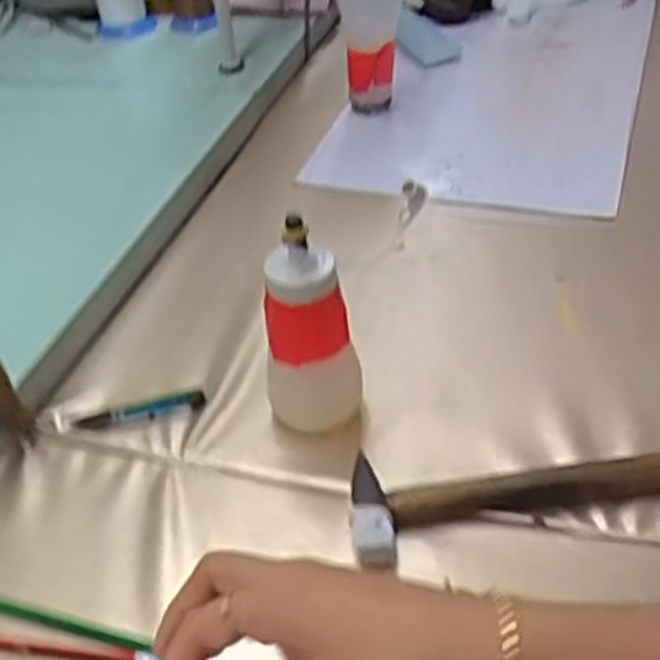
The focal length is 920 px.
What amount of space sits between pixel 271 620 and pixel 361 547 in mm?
176

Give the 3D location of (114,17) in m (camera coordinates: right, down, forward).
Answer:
(-0.274, -0.397, 1.165)

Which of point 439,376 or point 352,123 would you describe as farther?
point 352,123

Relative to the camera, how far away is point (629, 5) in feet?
3.88

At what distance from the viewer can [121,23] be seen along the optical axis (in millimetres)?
1167

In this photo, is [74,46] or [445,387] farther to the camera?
[74,46]

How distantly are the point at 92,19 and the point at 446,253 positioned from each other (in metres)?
0.67

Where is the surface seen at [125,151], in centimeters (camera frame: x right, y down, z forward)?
(-25.9, -22.6, 116.4)

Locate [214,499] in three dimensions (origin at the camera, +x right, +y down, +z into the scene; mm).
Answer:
(-74, 109, 591)

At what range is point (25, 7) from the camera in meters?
1.25

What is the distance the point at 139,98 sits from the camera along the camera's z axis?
1.09 metres

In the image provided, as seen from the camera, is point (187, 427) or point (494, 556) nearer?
point (494, 556)

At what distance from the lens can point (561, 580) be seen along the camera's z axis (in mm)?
528

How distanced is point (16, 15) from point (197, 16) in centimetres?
29.8

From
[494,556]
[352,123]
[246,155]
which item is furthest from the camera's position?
[246,155]

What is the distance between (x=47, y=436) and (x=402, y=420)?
0.815 ft

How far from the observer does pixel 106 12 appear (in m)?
1.16

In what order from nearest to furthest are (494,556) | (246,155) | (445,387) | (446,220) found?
(494,556)
(445,387)
(446,220)
(246,155)

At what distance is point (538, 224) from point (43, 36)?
0.70 metres

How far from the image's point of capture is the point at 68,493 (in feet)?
1.99

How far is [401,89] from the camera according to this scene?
100.4 centimetres

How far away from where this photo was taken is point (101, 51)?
1.12 metres

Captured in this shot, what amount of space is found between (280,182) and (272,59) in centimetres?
14.5
